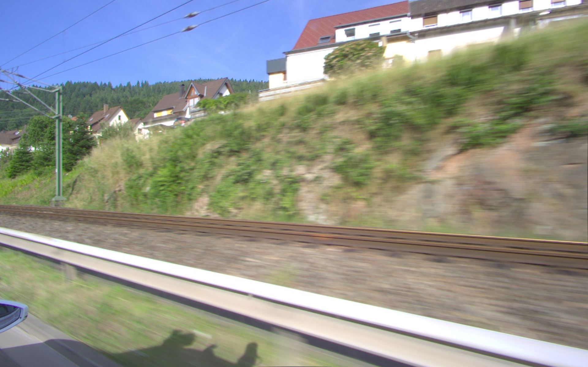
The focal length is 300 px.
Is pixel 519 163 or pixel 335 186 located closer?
pixel 519 163

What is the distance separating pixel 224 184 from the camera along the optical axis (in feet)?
39.9

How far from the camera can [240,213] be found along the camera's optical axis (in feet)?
37.6

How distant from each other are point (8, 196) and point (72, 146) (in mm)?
8258

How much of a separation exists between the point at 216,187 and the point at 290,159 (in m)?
3.59

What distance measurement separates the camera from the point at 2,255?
6061mm

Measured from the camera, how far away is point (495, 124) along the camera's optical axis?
7642 mm

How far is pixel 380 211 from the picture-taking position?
28.4 feet

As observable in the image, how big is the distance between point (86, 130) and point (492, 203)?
3599 centimetres

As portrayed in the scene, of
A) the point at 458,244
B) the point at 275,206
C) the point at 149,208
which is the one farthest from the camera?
the point at 149,208

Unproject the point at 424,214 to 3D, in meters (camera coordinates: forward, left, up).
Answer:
(8.04, -3.47, -0.66)

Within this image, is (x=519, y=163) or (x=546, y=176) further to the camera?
(x=519, y=163)

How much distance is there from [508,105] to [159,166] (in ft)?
46.1

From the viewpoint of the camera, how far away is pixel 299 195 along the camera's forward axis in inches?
403

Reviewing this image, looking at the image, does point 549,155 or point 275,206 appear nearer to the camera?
point 549,155

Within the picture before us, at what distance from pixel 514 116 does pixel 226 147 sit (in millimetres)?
9721

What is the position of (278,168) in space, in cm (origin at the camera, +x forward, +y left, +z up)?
(1085, 57, 73)

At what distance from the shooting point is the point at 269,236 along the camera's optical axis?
5.76 m

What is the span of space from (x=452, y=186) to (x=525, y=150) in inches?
70.5

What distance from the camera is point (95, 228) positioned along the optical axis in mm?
7372

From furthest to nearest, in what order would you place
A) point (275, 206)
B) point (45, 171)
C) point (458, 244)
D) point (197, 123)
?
point (45, 171) → point (197, 123) → point (275, 206) → point (458, 244)

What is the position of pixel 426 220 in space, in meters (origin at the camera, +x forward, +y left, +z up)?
(8.03, -3.52, -0.82)

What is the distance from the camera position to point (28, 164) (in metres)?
40.3
